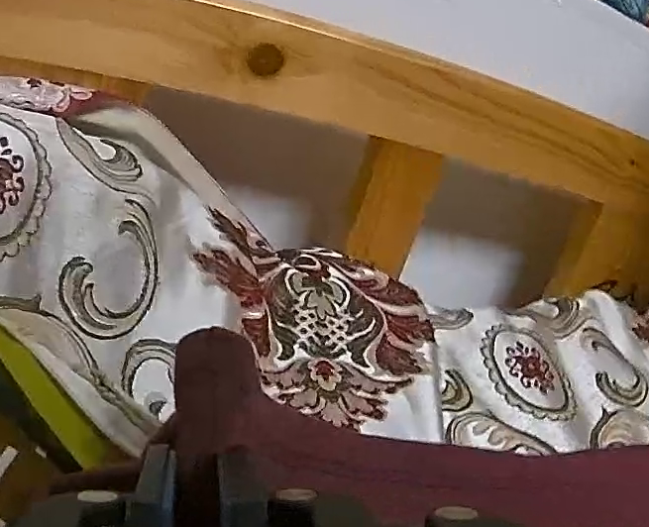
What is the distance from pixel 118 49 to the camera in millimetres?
363

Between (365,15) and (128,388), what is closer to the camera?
(128,388)

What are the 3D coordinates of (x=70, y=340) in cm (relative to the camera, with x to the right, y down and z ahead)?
(-10.4, 3.2, 29.1)

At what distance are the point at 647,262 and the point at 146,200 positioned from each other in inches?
15.85

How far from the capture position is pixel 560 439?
0.39 meters

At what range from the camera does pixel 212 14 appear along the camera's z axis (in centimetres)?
37.2

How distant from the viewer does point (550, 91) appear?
53.4 centimetres

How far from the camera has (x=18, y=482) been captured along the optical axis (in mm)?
180

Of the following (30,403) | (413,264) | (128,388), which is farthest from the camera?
(413,264)

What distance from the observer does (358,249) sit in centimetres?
46.3

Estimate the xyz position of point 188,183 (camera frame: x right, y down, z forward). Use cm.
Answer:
(-7.4, -4.4, 39.8)

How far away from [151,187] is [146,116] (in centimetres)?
4.2

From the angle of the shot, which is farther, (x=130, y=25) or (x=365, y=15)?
(x=365, y=15)

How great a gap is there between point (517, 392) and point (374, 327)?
0.307 feet

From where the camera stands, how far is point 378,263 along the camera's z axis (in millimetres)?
471

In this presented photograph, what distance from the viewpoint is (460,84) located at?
0.43 m

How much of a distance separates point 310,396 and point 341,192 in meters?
0.15

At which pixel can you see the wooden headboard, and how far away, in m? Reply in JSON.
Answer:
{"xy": [90, 14], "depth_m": 0.352}

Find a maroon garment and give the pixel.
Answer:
(586, 509)
